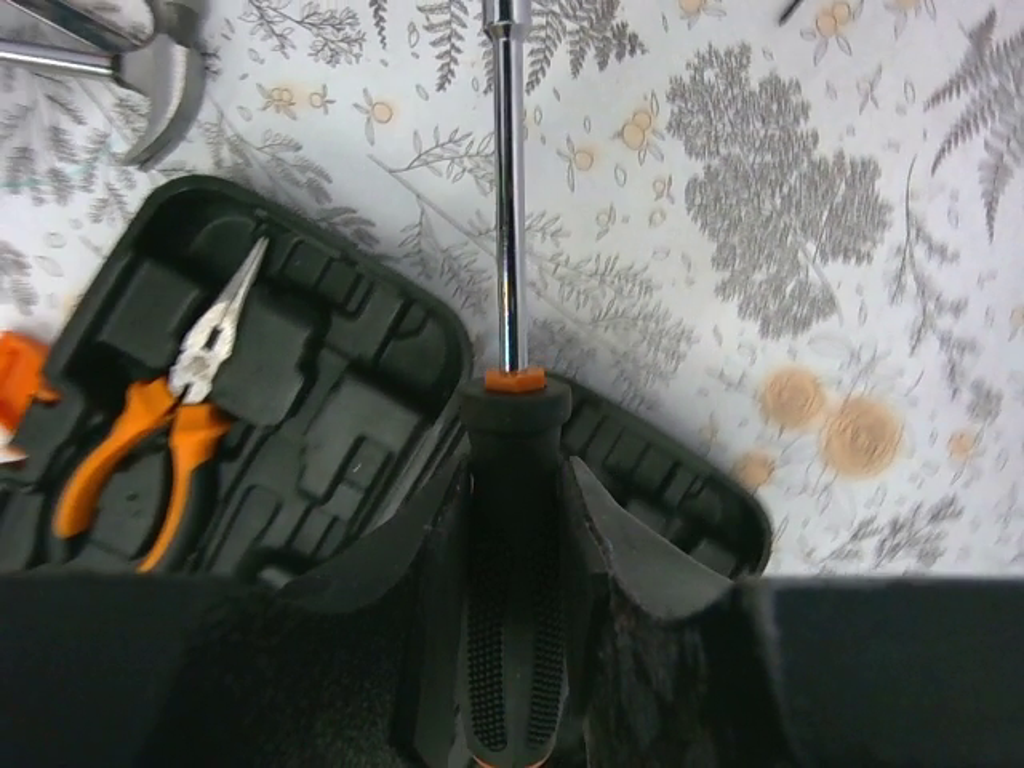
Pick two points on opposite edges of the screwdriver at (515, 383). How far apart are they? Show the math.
Physical size ≈ 2.1 cm
Edge pixels: (468, 383), (565, 384)
Size in the image = sqrt((565 - 468)^2 + (384 - 383)^2) = 97 px
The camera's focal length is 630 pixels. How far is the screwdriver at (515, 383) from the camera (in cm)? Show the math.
Distance from the camera = focal length * physical size / size in the image = 630 * 2.1 / 97 = 13.6 cm
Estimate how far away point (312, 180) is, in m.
0.267
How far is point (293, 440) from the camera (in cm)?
26.7
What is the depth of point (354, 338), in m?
0.267
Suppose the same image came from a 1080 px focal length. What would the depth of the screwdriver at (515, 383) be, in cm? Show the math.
Distance from the camera = focal length * physical size / size in the image = 1080 * 2.1 / 97 = 23.4 cm
